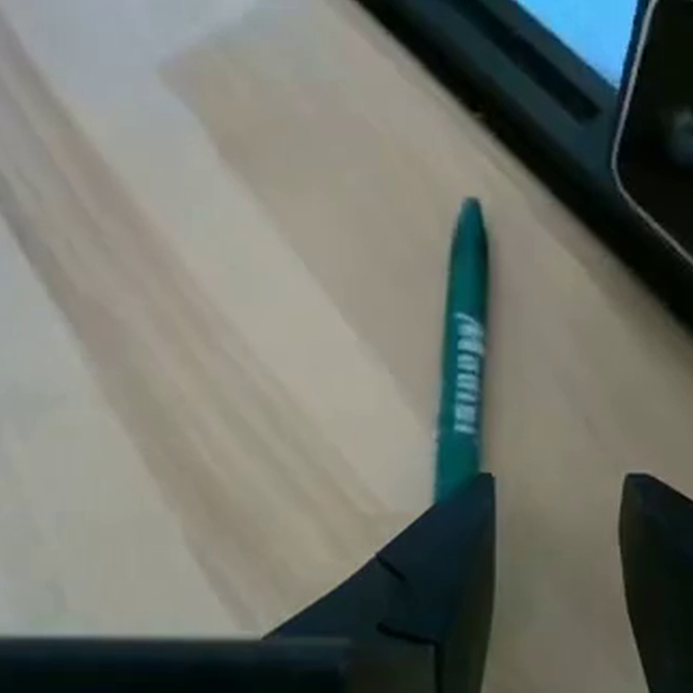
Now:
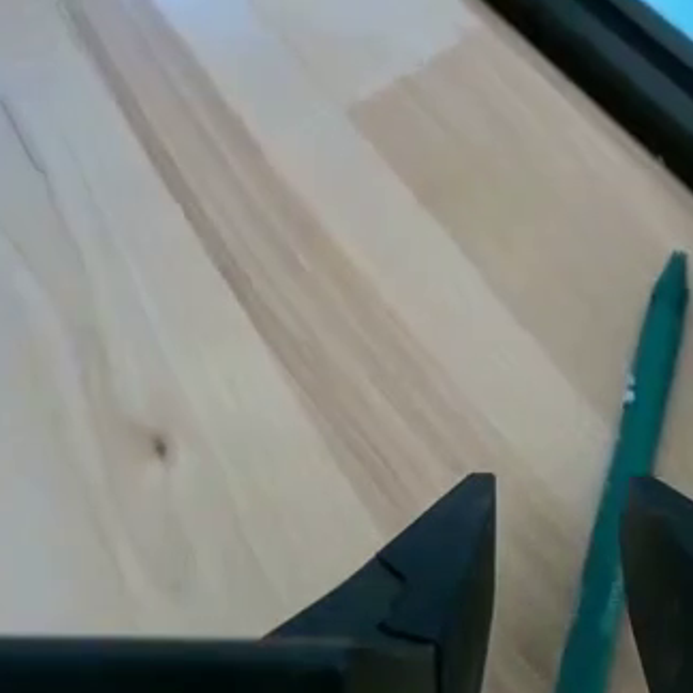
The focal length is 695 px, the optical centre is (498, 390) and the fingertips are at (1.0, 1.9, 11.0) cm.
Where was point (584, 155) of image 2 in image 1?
[387, 102]
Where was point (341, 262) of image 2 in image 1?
[141, 224]
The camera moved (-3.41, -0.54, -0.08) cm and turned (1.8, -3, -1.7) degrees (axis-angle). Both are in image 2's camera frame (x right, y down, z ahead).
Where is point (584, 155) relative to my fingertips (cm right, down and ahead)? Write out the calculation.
Match in image 1: (387, 102)
Lens distortion: small
Without the rotation = (387, 102) rotated by (-1.8, 3, 1.7) degrees = (433, 126)
Parallax in x = 433 - 584 = -151 px
Pixels from centre = 433 - 498 = -65 px
Depth = (focal length * move right - pixels from centre * move ahead) / parallax = (695 * (-3.41) - (-65) * (-0.08)) / (-151) = (-2369.95 - 5.2) / (-151) = -2375.15 / (-151) = 15.7 cm
Right of the camera = (x - centre x) * depth / focal length = (584 - 498) * 15.7 / 695 = 1.9 cm
Down from the camera = (y - centre y) * depth / focal length = (155 - 390) * 15.7 / 695 = -5.3 cm
From the fingertips = (right, down, depth) - fingertips = (1.9, -5.3, 15.7) - (1.0, 1.9, 11.0) = (0.9, -7.2, 4.7) cm
Between the fingers? no
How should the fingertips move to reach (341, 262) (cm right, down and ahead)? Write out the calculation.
Match in image 1: (141, 224)
Lens distortion: small
Without the rotation = (141, 224) rotated by (-1.8, 3, 1.7) degrees = (193, 241)
Parallax in x = 193 - 341 = -148 px
Pixels from centre = 193 - 498 = -305 px
Depth = (focal length * move right - pixels from centre * move ahead) / parallax = (695 * (-3.41) - (-305) * (-0.08)) / (-148) = (-2369.95 - 24.4) / (-148) = -2394.35 / (-148) = 16.2 cm
Right of the camera = (x - centre x) * depth / focal length = (341 - 498) * 16.2 / 695 = -3.7 cm
Down from the camera = (y - centre y) * depth / focal length = (262 - 390) * 16.2 / 695 = -3.0 cm
From the fingertips = (right, down, depth) - fingertips = (-3.7, -3.0, 16.2) - (1.0, 1.9, 11.0) = (-4.7, -4.9, 5.2) cm
Between the fingers? no
